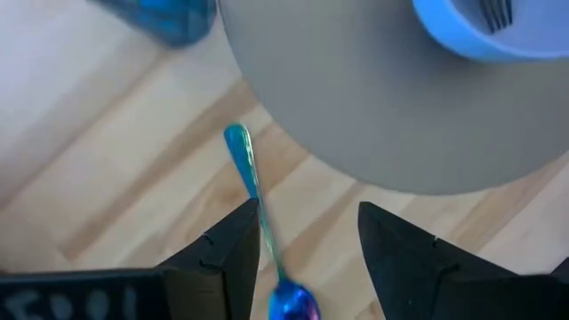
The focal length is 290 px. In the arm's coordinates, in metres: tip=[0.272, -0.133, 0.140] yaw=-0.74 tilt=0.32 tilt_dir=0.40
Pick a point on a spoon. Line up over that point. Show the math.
Spoon: pixel (293, 305)
Spot straight below the gripper: (278, 176)
Offset right in the image ≈ 0.011 m
Offset up in the image ≈ -0.107 m
Image right, in the arm's axes = (cos(yaw), sin(yaw)) = (cos(-0.74), sin(-0.74)) = (0.738, -0.674)
Image up, in the arm's axes = (-sin(yaw), cos(yaw)) = (0.674, 0.738)
Move = offset right × image right + offset up × image up = 0.011 × (0.738, -0.674) + (-0.107) × (0.674, 0.738) = (-0.064, -0.086) m
New position = tip + move = (0.272, -0.133) + (-0.064, -0.086) = (0.208, -0.219) m
Distance to move = √((-0.064)² + (-0.086)²) = 0.107 m
Already lined up (within 0.02 m)? 0.107 ≥ 0.02, so no
